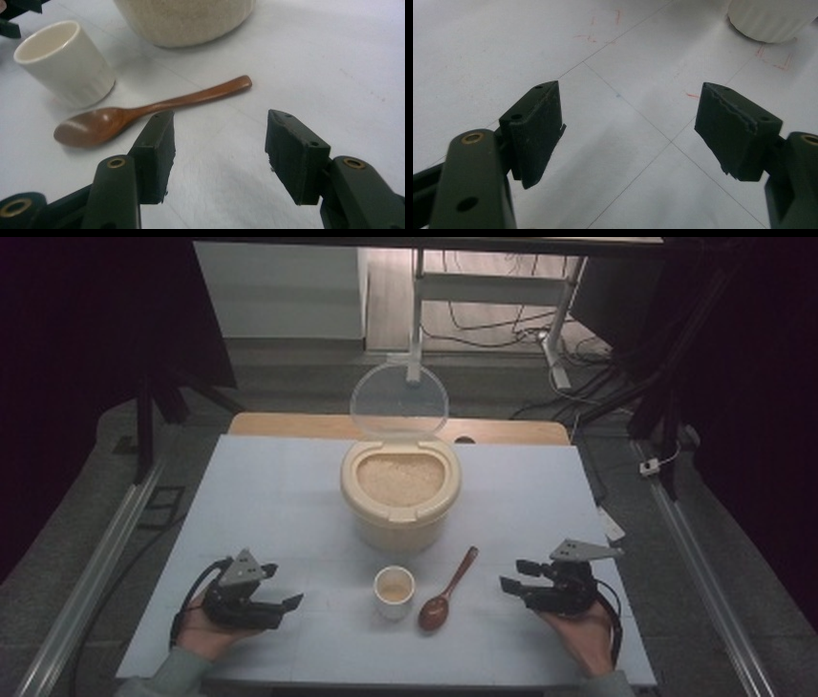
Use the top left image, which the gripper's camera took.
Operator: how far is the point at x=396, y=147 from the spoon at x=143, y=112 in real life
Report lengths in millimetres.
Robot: 196
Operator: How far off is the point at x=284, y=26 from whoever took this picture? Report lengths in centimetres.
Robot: 23.7
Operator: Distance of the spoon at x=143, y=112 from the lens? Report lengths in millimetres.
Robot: 198
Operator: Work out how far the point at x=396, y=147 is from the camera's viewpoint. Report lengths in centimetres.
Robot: 13.8
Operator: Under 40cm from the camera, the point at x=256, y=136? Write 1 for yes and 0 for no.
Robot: 1
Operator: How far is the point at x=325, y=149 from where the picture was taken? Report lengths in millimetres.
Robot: 67
